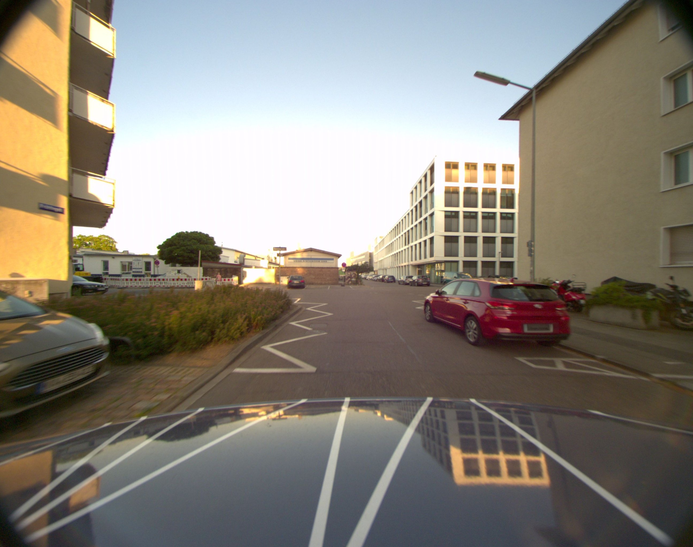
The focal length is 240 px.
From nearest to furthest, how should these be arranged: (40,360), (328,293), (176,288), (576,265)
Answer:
(40,360), (576,265), (328,293), (176,288)

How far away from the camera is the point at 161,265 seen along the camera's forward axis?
35899 millimetres

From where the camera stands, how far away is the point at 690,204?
320 inches

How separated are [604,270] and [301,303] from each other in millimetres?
14272

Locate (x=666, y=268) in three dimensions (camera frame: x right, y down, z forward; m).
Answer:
(11.39, -0.27, 8.71)

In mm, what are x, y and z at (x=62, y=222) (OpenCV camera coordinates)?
(-8928, -1696, 7627)

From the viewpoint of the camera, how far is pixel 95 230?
43.6 feet

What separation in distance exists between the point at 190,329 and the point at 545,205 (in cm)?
1736

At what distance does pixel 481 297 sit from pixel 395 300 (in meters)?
10.5

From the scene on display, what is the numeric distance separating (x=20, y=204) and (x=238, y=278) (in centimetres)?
2255

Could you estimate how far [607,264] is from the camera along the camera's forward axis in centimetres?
1056

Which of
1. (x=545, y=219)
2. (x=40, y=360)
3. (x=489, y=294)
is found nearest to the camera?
(x=40, y=360)

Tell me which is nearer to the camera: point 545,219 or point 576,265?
point 576,265

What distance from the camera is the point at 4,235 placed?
6344 mm

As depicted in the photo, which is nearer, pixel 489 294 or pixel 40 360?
pixel 40 360

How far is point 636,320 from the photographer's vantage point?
6113 mm

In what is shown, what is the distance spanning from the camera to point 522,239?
1522cm

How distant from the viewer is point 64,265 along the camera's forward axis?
7.69 metres

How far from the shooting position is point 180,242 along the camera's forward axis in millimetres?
30311

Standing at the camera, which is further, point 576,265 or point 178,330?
point 576,265

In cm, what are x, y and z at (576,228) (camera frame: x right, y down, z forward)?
(1116, -233, 1190)

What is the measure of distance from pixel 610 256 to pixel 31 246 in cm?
2053

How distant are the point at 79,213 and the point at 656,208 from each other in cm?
2178
